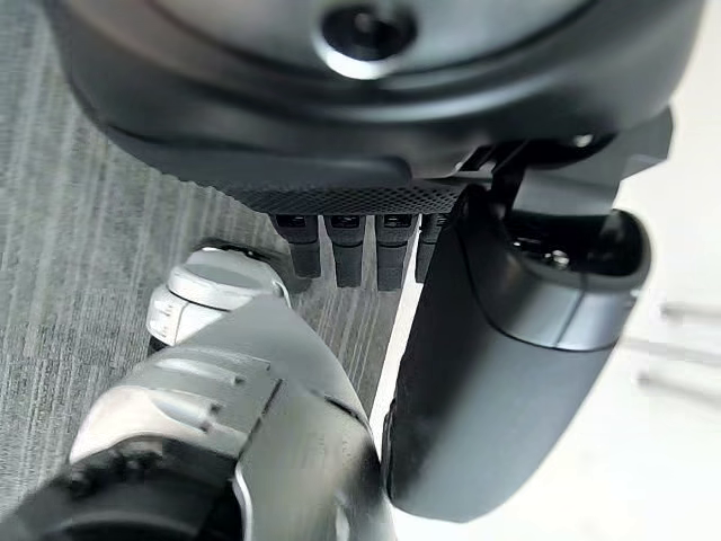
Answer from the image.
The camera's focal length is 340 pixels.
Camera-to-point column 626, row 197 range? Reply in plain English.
The range from the camera to point column 626, row 197 is 34.9 centimeters.
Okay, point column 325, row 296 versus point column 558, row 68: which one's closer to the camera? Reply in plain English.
Of point column 558, row 68 and point column 325, row 296, the one nearer the lens is point column 558, row 68.
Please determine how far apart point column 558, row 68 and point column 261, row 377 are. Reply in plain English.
A straight line from point column 558, row 68 to point column 261, row 377 would be 9.9 centimeters long.
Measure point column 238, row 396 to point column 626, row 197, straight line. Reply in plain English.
The straight-line distance between point column 238, row 396 and point column 626, row 197 is 40.7 centimeters.
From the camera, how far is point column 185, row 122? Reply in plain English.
The estimated depth of point column 185, row 122 from the camera is 4.8 centimeters.
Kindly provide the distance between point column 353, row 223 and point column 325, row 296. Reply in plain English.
The distance of point column 353, row 223 from point column 325, row 296 is about 53.3 centimeters.
